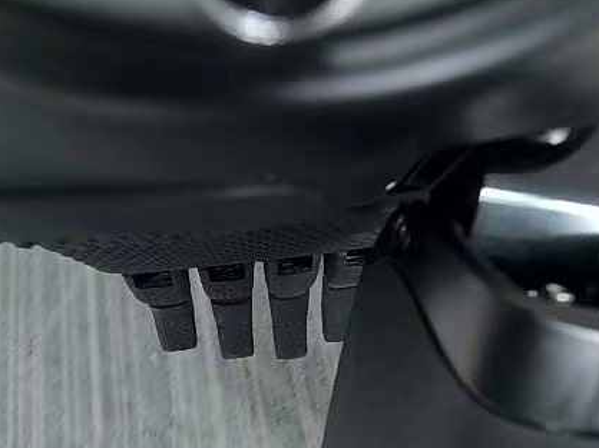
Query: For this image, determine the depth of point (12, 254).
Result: 627 mm.
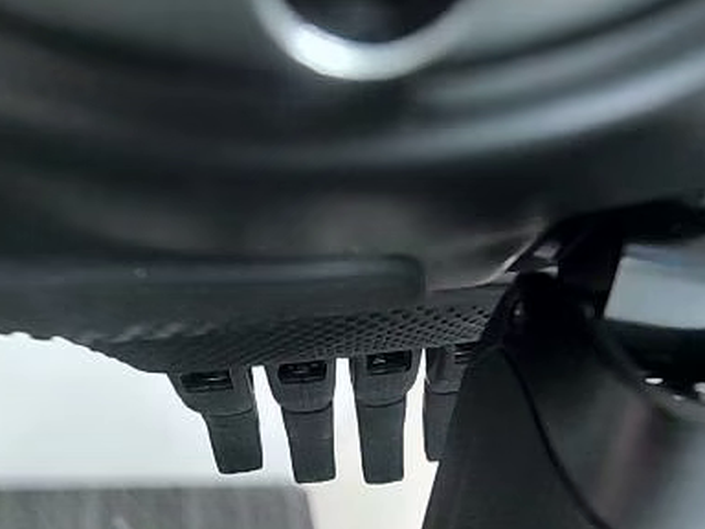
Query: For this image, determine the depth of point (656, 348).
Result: 59 mm.
